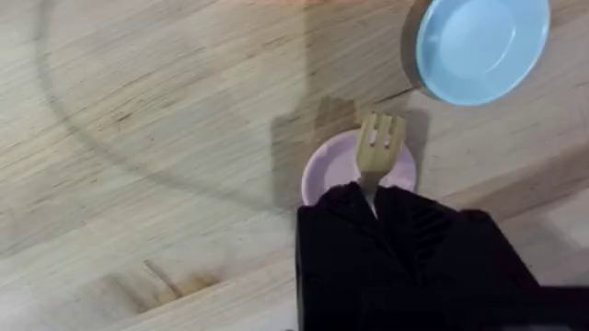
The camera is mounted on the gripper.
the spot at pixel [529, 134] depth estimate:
9.4 inches.
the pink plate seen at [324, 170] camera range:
9.0 inches.
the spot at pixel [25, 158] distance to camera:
8.4 inches.
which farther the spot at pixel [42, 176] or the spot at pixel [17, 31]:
The spot at pixel [42, 176].
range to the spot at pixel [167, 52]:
7.7 inches.
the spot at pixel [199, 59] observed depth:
7.8 inches.
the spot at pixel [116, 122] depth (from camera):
8.2 inches.
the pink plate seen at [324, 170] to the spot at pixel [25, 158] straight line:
7.6 inches.
